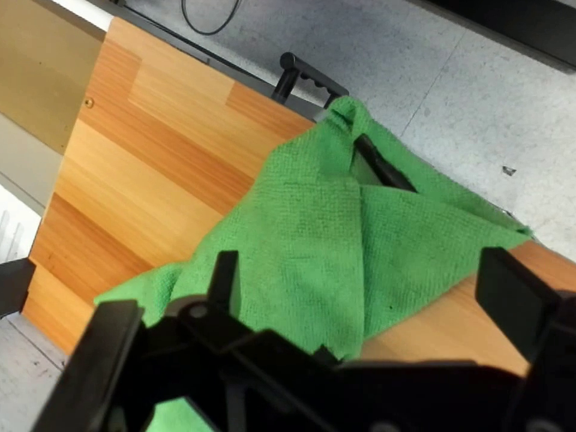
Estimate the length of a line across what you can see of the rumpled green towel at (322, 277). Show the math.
Real span ≈ 10.5 cm
Edges: (251, 188), (370, 338)
Apparent span = sqrt((370 - 251)^2 + (338 - 188)^2) = 191 px
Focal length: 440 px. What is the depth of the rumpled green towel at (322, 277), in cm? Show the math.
Depth = focal length * real span / apparent span = 440 * 10.5 / 191 = 24.2 cm
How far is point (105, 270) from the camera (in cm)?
31.9
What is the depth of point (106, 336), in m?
0.10
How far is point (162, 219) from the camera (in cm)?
29.5
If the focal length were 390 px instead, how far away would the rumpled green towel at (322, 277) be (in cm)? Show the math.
Depth = focal length * real span / apparent span = 390 * 10.5 / 191 = 21.4 cm
